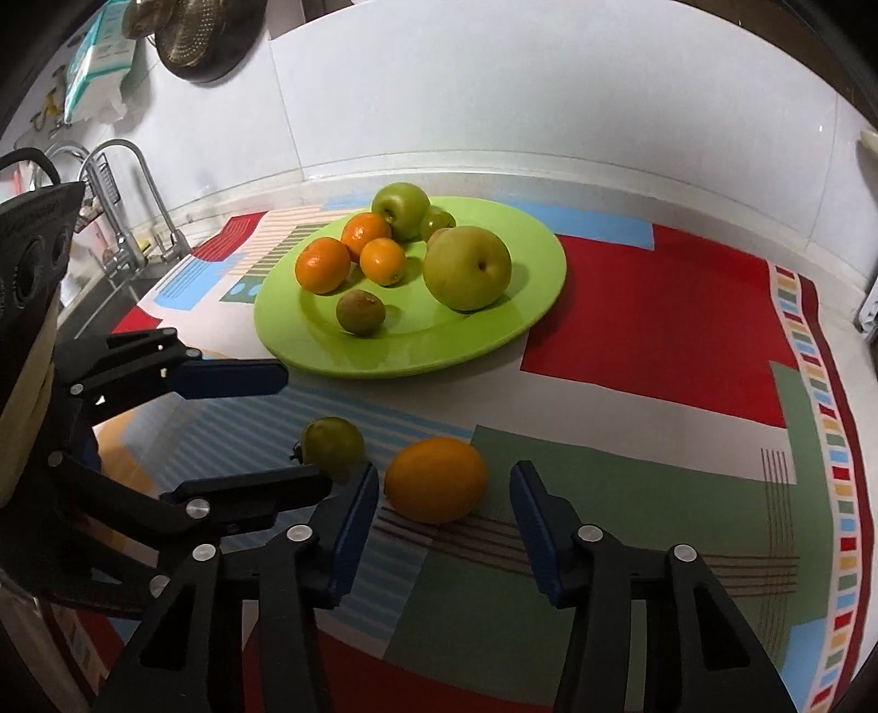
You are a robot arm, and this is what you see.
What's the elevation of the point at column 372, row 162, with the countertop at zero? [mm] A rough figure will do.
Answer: 50 mm
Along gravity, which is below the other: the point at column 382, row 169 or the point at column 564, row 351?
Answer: the point at column 564, row 351
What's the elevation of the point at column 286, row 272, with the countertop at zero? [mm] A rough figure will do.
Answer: 16 mm
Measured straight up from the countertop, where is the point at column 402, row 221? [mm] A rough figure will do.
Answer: 27 mm
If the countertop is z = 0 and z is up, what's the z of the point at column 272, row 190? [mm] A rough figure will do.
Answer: 39 mm
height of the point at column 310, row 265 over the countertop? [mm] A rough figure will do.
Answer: 30 mm
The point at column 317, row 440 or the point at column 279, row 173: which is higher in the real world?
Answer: the point at column 279, row 173
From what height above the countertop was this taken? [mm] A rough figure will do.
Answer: 133 mm
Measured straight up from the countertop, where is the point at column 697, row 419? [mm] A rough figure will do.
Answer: 0 mm
